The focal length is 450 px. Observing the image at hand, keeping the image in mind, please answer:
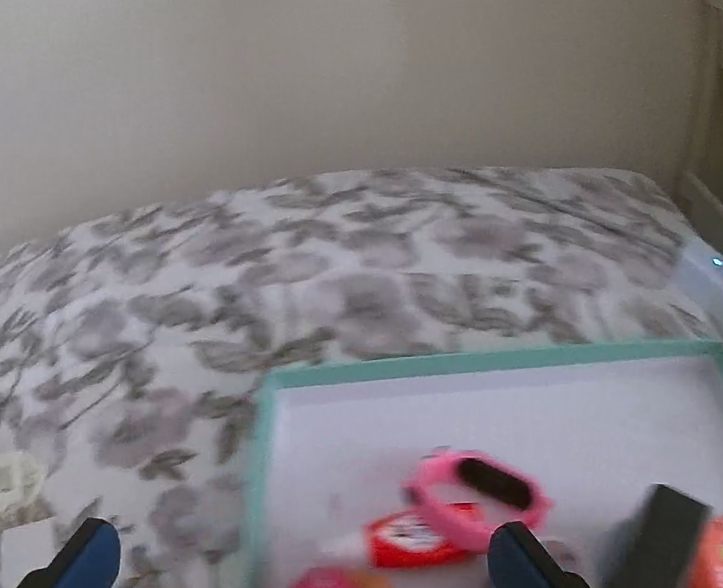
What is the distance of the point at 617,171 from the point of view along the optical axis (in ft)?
1.431

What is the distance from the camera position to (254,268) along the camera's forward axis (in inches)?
13.51

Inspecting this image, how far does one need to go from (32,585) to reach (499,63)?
1.683ft

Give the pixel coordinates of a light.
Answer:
[714, 268]

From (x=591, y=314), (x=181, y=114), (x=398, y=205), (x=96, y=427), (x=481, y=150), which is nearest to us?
(x=96, y=427)

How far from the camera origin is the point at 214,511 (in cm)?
20.0

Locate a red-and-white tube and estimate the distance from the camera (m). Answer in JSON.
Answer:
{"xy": [407, 541], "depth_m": 0.164}

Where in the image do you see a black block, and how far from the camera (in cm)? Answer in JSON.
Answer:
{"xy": [653, 555], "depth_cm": 11.4}

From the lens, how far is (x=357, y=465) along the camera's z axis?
0.213 m

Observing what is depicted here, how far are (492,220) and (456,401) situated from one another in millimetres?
187

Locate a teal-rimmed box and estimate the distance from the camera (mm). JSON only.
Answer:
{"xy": [509, 359], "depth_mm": 230}

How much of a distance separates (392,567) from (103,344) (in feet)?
0.861

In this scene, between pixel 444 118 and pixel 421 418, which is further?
pixel 444 118

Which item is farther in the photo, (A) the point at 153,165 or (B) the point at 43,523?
(A) the point at 153,165

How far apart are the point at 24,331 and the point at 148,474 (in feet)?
0.769

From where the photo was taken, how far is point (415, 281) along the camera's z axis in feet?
0.986

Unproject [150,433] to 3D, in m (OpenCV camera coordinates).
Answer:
(-0.128, 0.082, 0.239)

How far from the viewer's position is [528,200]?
390 mm

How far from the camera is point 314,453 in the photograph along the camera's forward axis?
0.220 m

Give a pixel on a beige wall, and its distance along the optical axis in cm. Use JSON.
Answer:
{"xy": [219, 63], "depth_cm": 40.1}

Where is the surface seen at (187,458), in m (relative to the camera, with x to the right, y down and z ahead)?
(-0.098, 0.091, 0.225)

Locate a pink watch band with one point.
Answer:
(479, 486)

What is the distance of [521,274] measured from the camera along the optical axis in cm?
31.4
